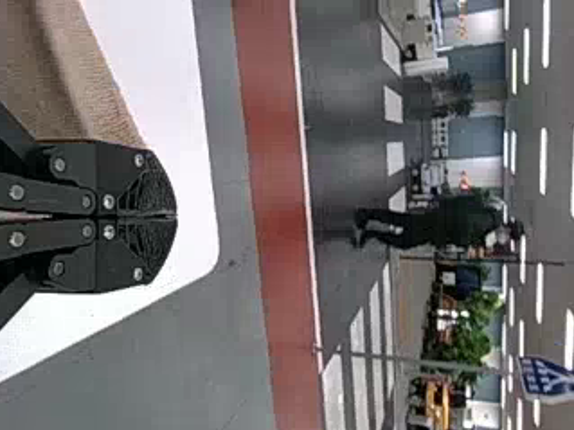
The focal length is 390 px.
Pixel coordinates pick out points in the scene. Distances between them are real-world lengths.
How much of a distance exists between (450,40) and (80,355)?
14.300m

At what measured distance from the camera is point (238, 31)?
2.281 m

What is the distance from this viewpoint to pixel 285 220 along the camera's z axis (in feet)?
9.339

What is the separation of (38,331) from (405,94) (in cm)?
901.3

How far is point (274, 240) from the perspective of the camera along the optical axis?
2679 mm

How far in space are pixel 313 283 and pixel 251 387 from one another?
3.816 ft

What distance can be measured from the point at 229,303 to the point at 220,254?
0.297 metres

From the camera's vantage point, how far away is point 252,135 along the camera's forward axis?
7.961 feet

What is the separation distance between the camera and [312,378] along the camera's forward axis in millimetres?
3283

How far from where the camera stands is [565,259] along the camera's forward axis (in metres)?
5.762

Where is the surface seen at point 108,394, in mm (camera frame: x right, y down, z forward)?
(-644, 653, 1444)

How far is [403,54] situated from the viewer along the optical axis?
8320 mm

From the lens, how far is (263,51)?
2548 millimetres

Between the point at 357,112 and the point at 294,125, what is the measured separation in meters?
1.973

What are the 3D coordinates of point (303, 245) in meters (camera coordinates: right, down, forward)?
(0.136, 0.248, 3.171)

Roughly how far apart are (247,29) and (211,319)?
1699mm

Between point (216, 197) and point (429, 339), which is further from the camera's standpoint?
point (429, 339)

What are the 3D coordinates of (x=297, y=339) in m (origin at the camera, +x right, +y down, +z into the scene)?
(0.088, 0.966, 3.038)

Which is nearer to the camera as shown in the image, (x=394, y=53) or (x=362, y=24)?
(x=362, y=24)

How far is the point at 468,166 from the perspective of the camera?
46.640 feet

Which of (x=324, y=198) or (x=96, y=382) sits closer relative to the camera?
(x=96, y=382)

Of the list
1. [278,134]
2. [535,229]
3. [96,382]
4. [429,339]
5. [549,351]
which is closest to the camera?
[96,382]

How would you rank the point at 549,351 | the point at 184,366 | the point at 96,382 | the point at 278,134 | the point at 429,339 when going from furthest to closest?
the point at 429,339, the point at 549,351, the point at 278,134, the point at 184,366, the point at 96,382
